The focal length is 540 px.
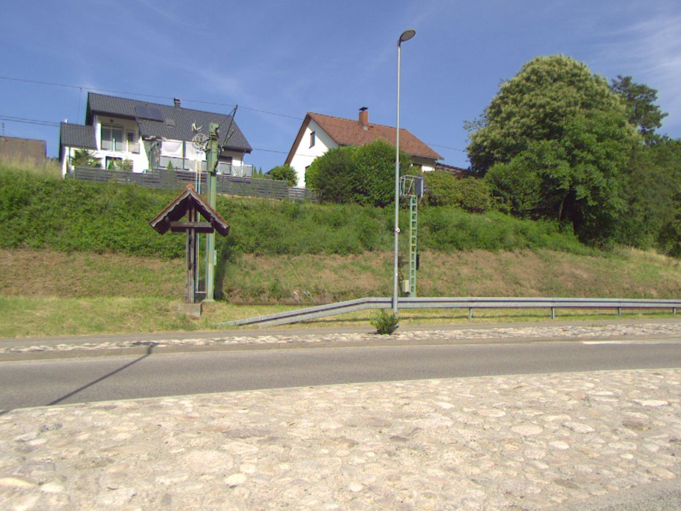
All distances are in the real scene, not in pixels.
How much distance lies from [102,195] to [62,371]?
23.9 metres

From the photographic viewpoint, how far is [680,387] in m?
6.53

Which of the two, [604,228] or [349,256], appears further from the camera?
[604,228]

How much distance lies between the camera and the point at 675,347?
1151 centimetres

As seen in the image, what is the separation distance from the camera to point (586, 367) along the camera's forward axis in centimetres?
790

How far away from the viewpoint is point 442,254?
35731mm

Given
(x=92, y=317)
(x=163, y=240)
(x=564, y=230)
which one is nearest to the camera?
(x=92, y=317)

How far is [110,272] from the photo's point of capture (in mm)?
24527

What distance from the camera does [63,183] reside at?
27.9 m

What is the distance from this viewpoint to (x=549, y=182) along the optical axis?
46.7m

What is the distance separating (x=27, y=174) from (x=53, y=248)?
243 inches

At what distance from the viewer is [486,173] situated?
45658mm

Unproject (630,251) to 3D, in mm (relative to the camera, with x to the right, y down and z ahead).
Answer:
(23269, -208, 46039)

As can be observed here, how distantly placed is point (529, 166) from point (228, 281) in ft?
96.8

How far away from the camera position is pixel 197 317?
1304 centimetres

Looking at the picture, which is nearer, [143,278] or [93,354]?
[93,354]

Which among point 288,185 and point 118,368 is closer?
point 118,368

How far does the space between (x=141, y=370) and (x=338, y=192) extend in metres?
31.2

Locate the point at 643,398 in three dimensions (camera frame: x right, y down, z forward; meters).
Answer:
(3.11, 1.43, 5.84)

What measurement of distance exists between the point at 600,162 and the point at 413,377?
4339cm

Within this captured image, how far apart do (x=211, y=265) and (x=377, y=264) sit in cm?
1036

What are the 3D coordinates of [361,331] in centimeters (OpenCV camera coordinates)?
(47, 165, 1227)

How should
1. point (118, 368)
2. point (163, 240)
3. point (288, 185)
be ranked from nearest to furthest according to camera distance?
point (118, 368) < point (163, 240) < point (288, 185)
